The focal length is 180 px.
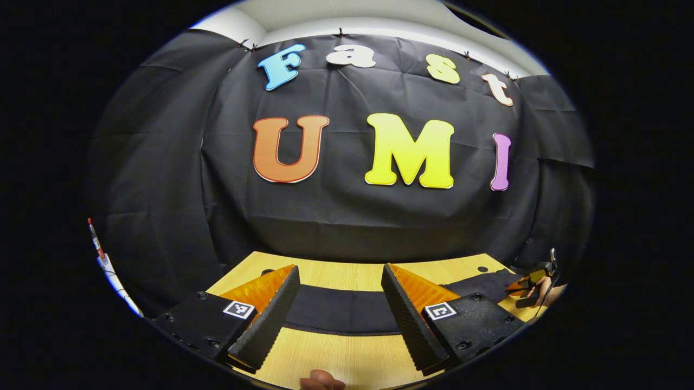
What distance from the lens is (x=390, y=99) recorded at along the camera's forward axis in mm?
549

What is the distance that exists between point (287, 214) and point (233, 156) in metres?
0.367

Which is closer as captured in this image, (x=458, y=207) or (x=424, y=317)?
(x=424, y=317)

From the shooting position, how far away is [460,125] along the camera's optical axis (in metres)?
0.535

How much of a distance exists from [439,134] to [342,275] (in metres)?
0.679

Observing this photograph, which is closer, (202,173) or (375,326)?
(375,326)

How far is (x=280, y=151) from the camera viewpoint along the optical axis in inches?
23.45

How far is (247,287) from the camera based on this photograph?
9.1cm

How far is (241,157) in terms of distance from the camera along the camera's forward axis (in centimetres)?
60.3

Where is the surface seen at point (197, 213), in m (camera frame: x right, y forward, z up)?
(-0.671, 0.572, -0.075)

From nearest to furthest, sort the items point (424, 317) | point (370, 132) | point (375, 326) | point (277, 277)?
1. point (424, 317)
2. point (277, 277)
3. point (375, 326)
4. point (370, 132)

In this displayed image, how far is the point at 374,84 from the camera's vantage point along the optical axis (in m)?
0.547

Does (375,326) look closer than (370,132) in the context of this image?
Yes

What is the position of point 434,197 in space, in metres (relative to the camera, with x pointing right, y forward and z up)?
(0.331, 0.588, 0.003)

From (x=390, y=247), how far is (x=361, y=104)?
2.063 feet

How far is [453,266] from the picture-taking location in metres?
0.561

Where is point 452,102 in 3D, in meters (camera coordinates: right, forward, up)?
(0.455, 0.518, 0.465)

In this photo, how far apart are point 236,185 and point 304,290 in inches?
20.68

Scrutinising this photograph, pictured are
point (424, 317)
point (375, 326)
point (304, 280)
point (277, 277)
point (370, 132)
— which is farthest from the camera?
point (370, 132)

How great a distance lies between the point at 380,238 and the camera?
61.9 centimetres

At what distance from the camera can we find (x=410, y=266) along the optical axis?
0.599 metres

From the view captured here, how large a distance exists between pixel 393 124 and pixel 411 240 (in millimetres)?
500

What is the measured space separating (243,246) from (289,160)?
0.494 meters
